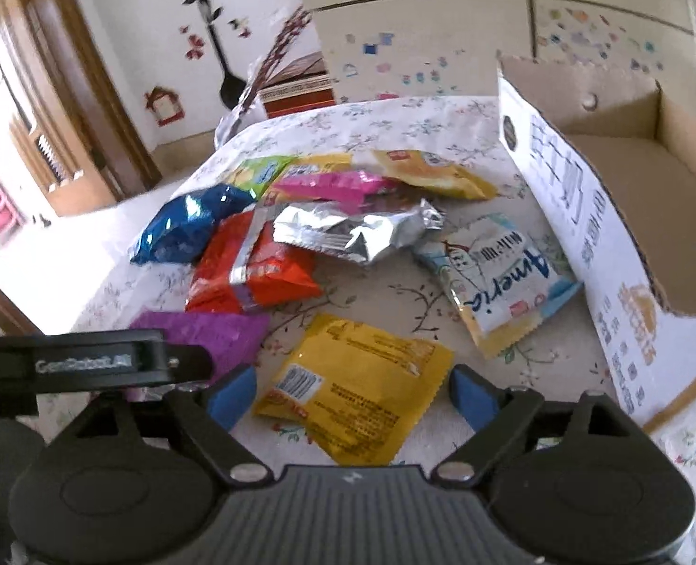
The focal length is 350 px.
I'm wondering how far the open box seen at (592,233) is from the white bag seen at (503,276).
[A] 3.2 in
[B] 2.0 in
[B]
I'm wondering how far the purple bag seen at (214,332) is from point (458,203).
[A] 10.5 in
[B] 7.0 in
[B]
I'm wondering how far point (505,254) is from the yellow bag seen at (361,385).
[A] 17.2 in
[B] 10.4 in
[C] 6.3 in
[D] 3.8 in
[D]
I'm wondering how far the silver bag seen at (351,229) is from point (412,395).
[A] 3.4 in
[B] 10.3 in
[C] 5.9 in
[A]
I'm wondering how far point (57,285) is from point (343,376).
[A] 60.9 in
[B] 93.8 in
[A]
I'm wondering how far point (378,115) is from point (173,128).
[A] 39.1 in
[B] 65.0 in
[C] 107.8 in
[A]
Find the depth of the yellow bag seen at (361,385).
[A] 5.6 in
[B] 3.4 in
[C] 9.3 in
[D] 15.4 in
[A]
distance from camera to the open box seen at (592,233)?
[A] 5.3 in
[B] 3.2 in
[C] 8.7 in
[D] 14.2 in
[A]
